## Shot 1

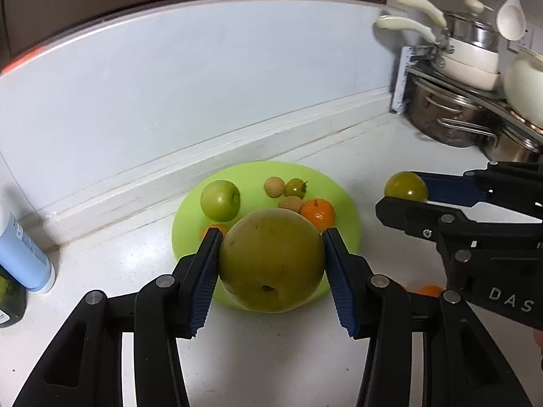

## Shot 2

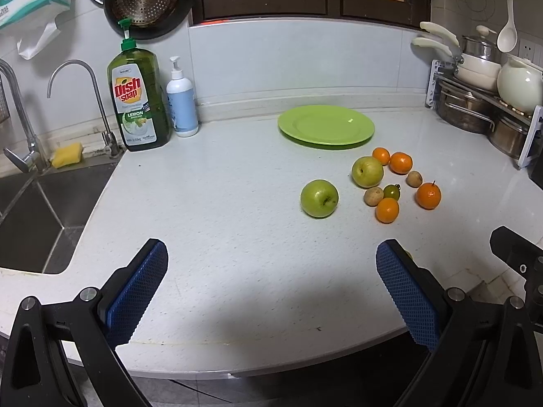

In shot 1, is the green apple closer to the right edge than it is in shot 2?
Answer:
No
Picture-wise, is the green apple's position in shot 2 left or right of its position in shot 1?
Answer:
Right
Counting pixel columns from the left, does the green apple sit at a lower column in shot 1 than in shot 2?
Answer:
Yes
